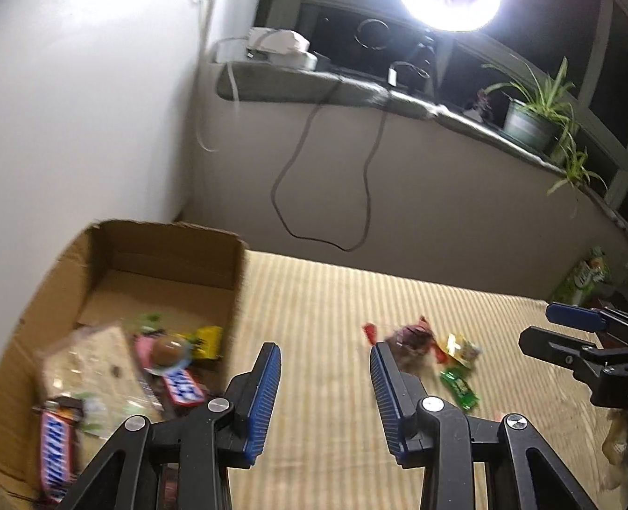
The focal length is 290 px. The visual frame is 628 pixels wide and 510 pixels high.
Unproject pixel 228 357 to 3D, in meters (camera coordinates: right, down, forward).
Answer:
(-0.053, 0.062, 0.162)

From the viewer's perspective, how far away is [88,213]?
279 millimetres

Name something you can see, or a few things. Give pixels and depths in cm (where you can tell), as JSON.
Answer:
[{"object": "clear bag", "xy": [92, 368]}, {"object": "cardboard box", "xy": [168, 232], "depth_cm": 24.1}, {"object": "potted plant", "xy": [532, 115], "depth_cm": 48.5}, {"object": "stone window ledge", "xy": [377, 93]}]

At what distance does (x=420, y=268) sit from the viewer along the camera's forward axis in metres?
0.72

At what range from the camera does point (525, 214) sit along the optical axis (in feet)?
1.96

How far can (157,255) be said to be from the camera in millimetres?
253

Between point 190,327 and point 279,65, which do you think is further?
point 279,65

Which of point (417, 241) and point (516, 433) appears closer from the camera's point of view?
point (516, 433)

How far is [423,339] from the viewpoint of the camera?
0.24m

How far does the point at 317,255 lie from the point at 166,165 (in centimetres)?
40.6

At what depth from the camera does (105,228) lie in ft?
0.75

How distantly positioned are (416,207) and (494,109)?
0.88 meters

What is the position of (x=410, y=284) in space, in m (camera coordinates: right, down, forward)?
(0.120, 0.036, 0.343)

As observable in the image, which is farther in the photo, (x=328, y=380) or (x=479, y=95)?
(x=479, y=95)

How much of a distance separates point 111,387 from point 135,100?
37.3 cm

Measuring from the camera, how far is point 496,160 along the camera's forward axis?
527 millimetres

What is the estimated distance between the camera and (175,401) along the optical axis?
0.439 ft

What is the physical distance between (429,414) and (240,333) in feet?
0.66
